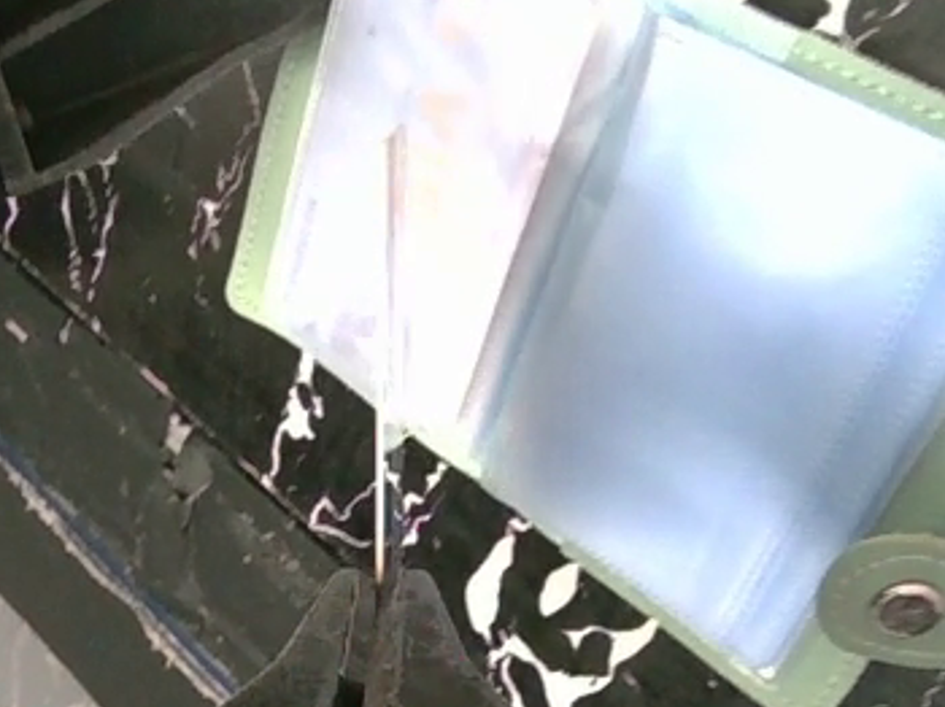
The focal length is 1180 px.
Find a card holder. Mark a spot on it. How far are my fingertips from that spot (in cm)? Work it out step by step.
Where the fingertips would meet: pixel (377, 596), depth ≈ 14.9 cm
Card holder: pixel (760, 271), depth ≈ 18.9 cm
Ahead = object depth − fingertip depth = 18.9 − 14.9 = 4.0 cm
Right of the fingertips ≈ 6.0 cm
Down from the fingertips ≈ -4.8 cm
Distance = √(ahead² + right² + down²) = √(4.0² + 6.0² + (-4.8)²) = 8.7 cm
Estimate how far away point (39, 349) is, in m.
0.35
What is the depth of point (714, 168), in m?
0.19
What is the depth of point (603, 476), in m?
0.22
